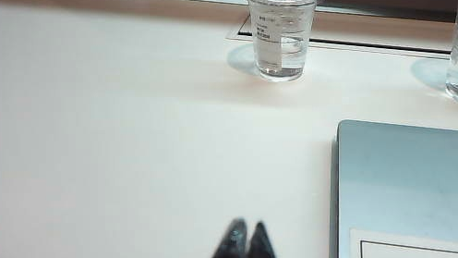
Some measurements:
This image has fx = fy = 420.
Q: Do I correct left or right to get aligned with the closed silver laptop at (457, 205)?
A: right
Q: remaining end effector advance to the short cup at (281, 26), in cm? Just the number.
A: 36.1
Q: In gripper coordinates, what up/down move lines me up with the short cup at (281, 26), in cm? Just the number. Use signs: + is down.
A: 10.3
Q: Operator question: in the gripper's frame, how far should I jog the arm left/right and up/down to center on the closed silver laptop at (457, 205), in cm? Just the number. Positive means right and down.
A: 12.9, 15.5
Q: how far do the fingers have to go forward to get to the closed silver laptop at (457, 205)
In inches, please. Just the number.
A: 6.1
